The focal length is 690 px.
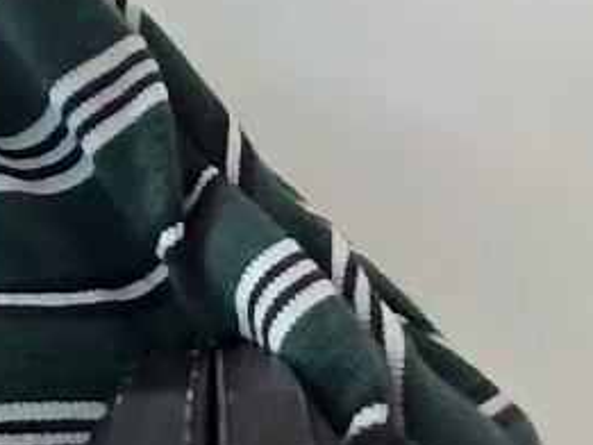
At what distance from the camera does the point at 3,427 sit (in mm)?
81

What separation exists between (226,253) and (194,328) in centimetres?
1.2

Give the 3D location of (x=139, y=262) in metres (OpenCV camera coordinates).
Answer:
(-0.022, 0.005, 0.094)

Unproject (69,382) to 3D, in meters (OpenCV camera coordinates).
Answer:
(-0.030, 0.021, 0.086)

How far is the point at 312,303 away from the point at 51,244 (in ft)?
0.122

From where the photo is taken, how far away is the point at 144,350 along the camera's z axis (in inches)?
3.62

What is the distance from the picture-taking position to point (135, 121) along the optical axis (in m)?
0.097

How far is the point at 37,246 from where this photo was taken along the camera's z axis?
0.304ft

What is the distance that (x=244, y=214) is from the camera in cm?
9.6

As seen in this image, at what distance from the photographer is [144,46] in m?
0.102

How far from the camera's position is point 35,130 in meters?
0.098

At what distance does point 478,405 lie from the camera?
0.109 m

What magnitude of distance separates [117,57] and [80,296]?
3.4 centimetres

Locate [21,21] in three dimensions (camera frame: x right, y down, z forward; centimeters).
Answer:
(-3.8, -2.8, 9.8)

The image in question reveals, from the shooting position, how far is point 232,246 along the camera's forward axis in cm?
9.1
